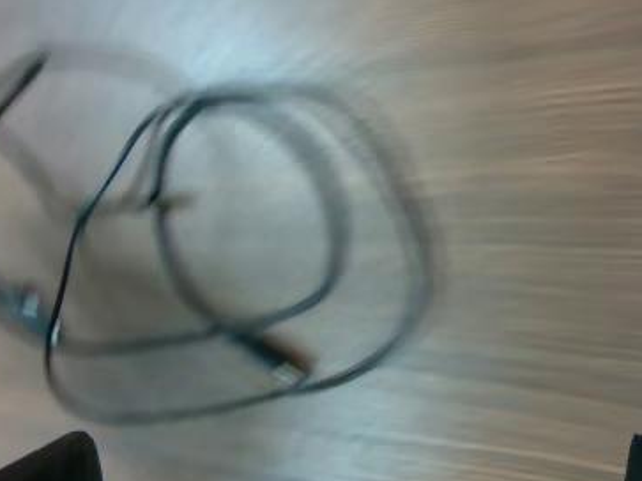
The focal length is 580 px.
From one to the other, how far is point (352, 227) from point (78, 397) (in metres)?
0.247

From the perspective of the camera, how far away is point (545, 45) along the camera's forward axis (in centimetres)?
20.3

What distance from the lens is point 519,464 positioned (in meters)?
0.249

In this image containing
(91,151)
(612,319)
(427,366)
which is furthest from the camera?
(91,151)

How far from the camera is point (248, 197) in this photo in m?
0.285

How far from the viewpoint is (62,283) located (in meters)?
0.370

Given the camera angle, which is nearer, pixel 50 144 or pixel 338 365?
pixel 338 365

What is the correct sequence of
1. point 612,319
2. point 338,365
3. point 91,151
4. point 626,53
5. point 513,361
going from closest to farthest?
point 626,53, point 612,319, point 513,361, point 338,365, point 91,151

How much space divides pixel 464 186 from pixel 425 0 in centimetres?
7.4

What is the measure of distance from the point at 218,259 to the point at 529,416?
17.0 cm

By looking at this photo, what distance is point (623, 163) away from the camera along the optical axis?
0.655 ft

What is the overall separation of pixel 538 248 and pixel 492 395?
0.233 ft

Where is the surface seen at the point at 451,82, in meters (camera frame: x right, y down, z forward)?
(0.052, -0.062, 0.223)

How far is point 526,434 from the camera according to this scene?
24.4cm

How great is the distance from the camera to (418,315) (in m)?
0.256

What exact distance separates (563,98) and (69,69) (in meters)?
0.255

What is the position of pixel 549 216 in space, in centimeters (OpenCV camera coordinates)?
(8.9, -0.9, 21.7)

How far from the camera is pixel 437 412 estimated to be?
26.3cm

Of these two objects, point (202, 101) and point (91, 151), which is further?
point (91, 151)

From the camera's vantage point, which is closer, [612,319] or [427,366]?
[612,319]

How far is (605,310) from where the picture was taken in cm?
21.5

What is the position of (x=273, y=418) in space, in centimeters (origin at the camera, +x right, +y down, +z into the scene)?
(-2.5, 9.7, 31.4)

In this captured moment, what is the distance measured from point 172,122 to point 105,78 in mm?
48
